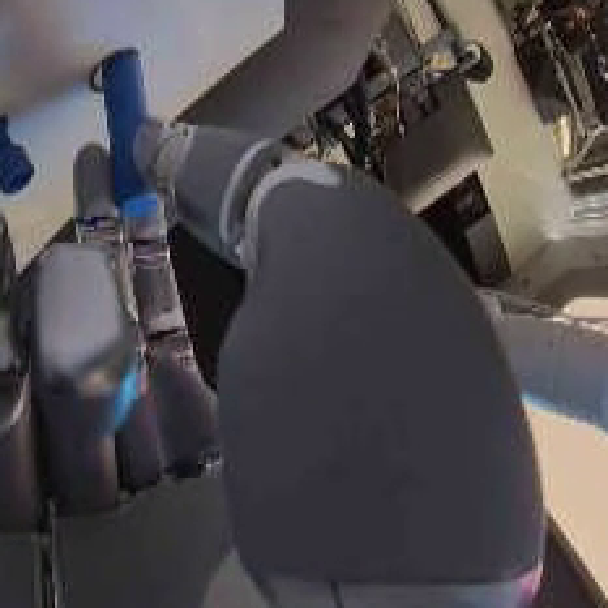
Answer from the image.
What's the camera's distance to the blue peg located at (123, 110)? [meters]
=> ~0.102 meters
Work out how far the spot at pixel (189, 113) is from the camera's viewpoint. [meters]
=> ~0.220 meters
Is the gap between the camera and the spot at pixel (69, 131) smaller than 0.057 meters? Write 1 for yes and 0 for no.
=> 0
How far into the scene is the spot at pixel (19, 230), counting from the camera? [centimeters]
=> ~16.3 centimeters
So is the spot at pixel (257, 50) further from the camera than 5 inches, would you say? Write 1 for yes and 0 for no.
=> 1
